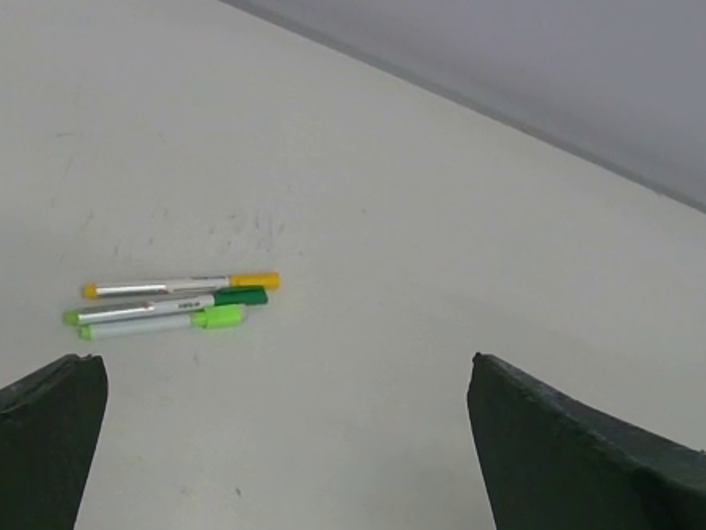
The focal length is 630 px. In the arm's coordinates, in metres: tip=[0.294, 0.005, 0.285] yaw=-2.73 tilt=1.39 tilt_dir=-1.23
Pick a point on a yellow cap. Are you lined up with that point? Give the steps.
Yellow cap: at (269, 281)
Going straight down, the gripper lands at: (126, 525)
Error right in the image: about 0.080 m
Error up in the image: about 0.173 m
Image right, in the arm's axes = (cos(yaw), sin(yaw)) = (cos(-2.73), sin(-2.73)) = (-0.916, -0.400)
Image up, in the arm's axes = (-sin(yaw), cos(yaw)) = (0.400, -0.916)
Move = error right * image right + error up * image up = 0.080 * (-0.916, -0.400) + 0.173 * (0.400, -0.916) = (-0.004, -0.190) m
New position = tip + move = (0.294, 0.005) + (-0.004, -0.190) = (0.290, -0.185) m
Distance to move = sqrt((-0.004)^2 + (-0.190)^2) = 0.190 m
Lined up (within 0.02 m)? 0.190 >= 0.02, so no
